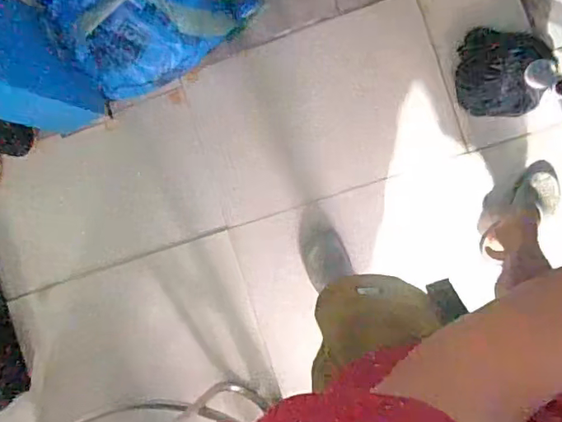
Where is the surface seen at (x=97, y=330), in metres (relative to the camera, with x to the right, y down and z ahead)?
(-0.475, 0.309, 1.378)

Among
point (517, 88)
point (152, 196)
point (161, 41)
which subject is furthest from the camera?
point (152, 196)

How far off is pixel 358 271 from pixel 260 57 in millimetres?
570

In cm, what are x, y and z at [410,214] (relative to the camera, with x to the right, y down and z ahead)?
(30.3, 0.8, 127.4)

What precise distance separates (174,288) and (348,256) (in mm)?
427

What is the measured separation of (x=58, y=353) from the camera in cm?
135.2

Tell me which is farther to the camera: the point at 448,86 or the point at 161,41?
the point at 448,86

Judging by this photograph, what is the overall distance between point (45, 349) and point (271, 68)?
0.907 meters

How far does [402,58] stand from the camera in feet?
4.150

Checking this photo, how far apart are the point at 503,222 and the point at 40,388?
118.1 cm

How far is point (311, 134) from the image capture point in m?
1.347

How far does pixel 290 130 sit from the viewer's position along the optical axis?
1.351 metres

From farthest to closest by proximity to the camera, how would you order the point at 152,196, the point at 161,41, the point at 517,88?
the point at 152,196 → the point at 517,88 → the point at 161,41

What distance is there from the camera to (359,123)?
1312 millimetres

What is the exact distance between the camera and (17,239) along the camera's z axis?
130.5 cm

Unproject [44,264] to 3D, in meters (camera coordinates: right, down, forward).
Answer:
(-0.599, 0.137, 1.335)

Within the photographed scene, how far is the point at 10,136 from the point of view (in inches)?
48.34

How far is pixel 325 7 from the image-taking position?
1280 millimetres

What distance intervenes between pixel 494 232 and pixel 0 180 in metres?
1.161

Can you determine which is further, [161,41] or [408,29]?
[408,29]

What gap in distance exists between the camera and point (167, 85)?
1111 millimetres

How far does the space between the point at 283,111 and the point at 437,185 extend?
0.417m

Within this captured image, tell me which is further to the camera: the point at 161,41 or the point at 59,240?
the point at 59,240
